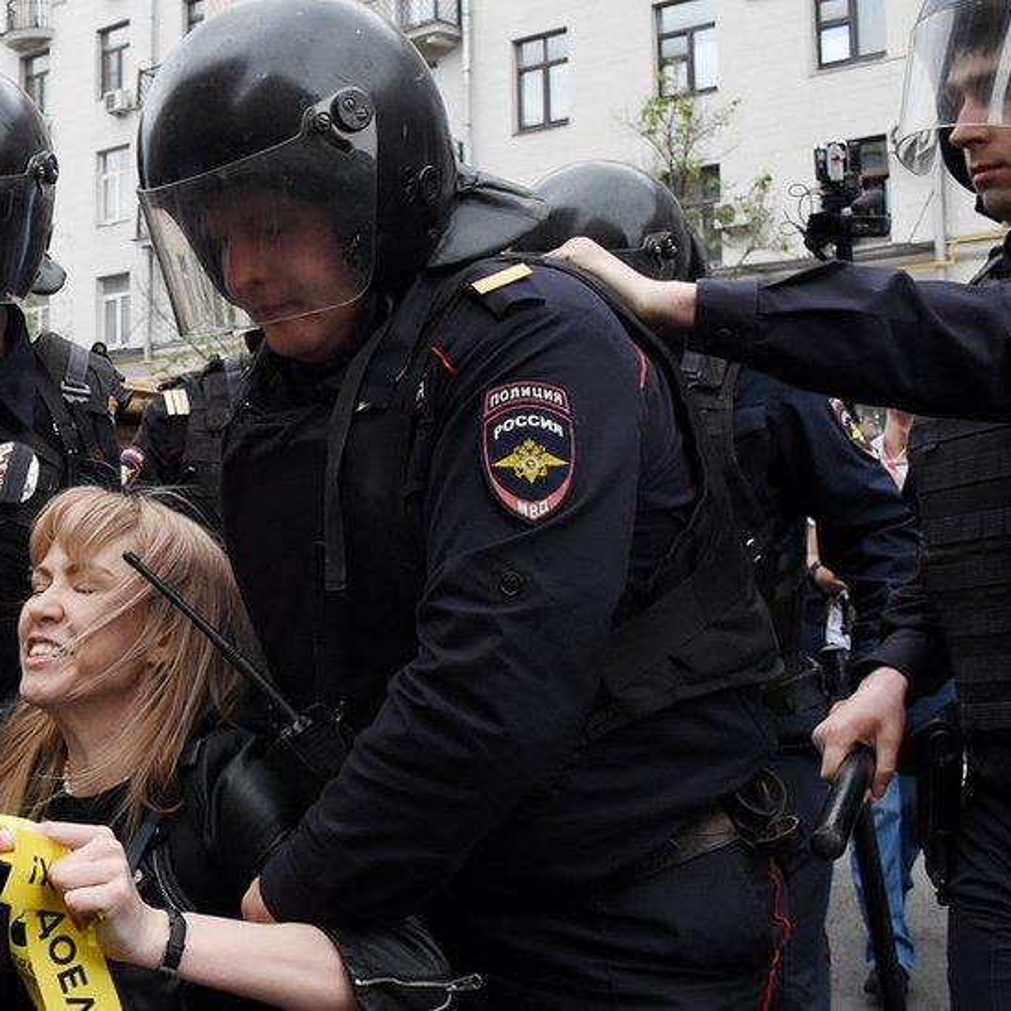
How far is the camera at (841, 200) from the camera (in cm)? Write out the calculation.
Edges: (846, 141), (846, 260)
True span ≈ 31.2 cm
Span in the image = 260 - 141 = 119 px
Focal length ≈ 1620 px
Depth = focal length * true span / span in the image = 1620 * 31.2 / 119 = 424.7 cm
